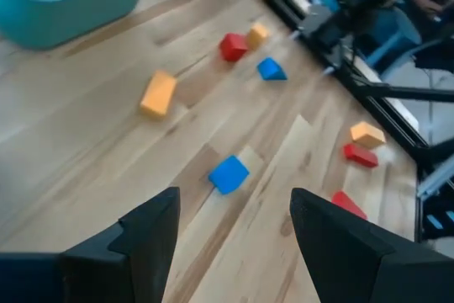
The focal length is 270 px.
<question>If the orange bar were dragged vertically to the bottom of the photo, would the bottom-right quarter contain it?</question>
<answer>No</answer>
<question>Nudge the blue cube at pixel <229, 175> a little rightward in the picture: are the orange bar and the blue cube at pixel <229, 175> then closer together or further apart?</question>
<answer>Further apart</answer>
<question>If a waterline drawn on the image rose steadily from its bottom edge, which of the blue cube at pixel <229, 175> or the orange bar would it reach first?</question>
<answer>The blue cube</answer>
